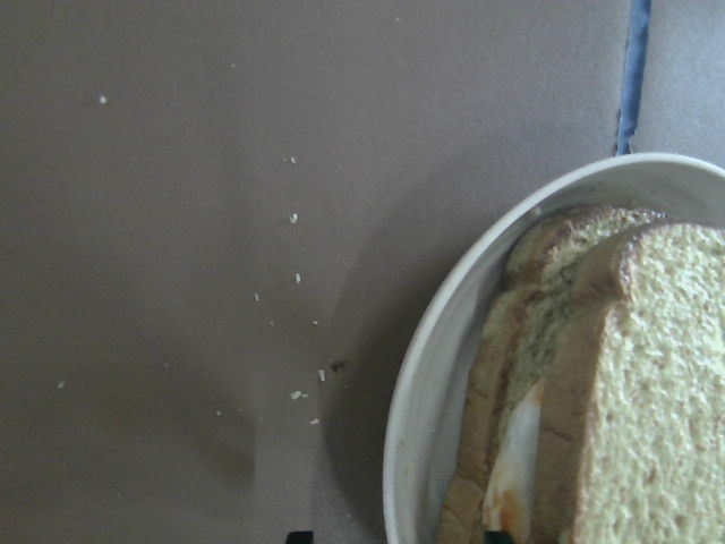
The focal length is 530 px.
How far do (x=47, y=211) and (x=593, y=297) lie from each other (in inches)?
6.18

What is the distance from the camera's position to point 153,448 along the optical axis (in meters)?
0.16

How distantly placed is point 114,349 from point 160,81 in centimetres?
7.8

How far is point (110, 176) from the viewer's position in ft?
0.49

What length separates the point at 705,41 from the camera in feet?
0.71

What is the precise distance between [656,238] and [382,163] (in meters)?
0.09

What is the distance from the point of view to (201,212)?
157mm

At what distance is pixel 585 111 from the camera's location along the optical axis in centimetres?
20.0

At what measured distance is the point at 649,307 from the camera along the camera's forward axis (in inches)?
6.03

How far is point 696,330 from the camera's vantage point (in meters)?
0.16

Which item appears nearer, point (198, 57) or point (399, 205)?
point (198, 57)

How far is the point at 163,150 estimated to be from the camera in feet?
0.50

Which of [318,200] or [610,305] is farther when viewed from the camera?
[318,200]

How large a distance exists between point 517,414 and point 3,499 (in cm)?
15.0

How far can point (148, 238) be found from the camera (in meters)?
0.15

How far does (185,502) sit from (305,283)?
0.254 ft

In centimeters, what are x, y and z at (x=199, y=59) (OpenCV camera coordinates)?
(-4.8, -6.3, 15.3)

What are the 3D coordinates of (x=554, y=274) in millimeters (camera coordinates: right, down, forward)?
(61, 0, 167)

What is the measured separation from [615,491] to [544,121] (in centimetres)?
12.6

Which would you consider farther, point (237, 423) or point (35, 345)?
point (237, 423)

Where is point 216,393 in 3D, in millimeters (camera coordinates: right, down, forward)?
(-45, 37, 164)
